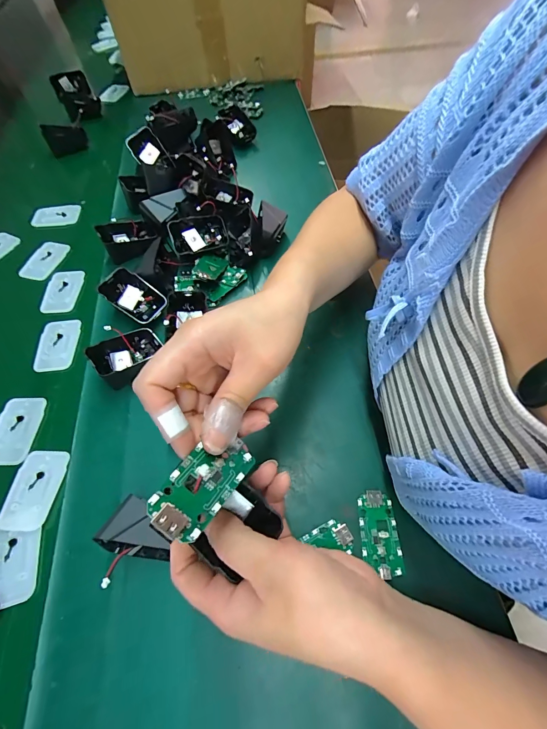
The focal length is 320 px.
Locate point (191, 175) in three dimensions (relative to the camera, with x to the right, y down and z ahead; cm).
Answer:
(-11.5, -26.6, 45.5)

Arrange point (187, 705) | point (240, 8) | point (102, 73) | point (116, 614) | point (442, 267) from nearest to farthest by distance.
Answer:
1. point (442, 267)
2. point (187, 705)
3. point (116, 614)
4. point (240, 8)
5. point (102, 73)

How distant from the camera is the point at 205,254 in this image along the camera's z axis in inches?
16.32

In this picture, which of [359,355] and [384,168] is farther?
[359,355]

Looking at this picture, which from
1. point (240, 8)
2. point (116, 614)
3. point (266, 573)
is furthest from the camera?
point (240, 8)

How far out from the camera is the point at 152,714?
0.22 metres

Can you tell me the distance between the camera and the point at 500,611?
0.728 feet

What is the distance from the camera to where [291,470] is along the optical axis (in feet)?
0.96

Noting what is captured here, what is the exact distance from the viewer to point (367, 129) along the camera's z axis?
102.5 cm

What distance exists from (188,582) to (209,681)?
0.12 meters

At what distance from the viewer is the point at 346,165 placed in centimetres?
104.3

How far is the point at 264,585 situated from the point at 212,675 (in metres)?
0.15

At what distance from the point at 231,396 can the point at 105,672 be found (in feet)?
0.77

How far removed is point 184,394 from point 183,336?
3.5 cm

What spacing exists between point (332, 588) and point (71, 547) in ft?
0.76

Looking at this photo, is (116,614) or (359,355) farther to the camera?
(359,355)

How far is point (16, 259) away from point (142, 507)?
1.373 feet

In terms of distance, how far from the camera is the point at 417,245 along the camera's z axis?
235 mm

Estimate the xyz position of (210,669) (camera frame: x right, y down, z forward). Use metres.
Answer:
(-0.046, 0.224, 0.237)

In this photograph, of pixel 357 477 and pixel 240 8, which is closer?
pixel 357 477

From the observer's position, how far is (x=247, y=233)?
1.385 ft

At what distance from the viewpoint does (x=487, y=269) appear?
0.18 metres

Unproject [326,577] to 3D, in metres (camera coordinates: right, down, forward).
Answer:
(0.025, 0.103, 0.156)
